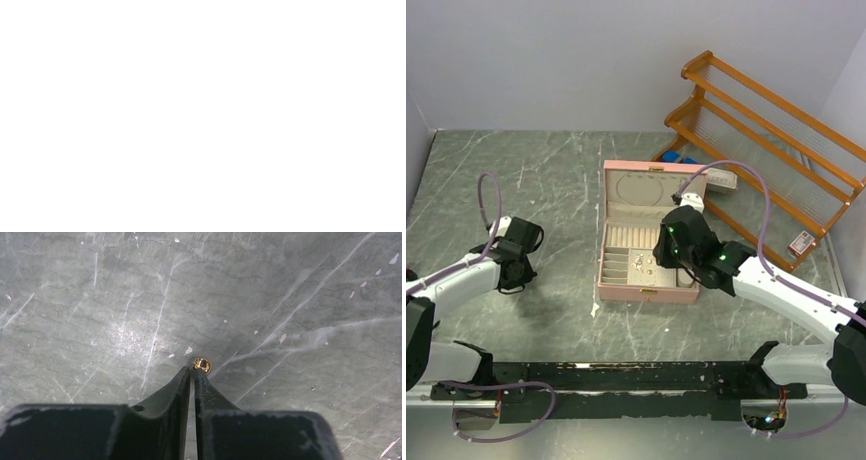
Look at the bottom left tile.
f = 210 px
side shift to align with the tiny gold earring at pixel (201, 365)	Right 7 mm.
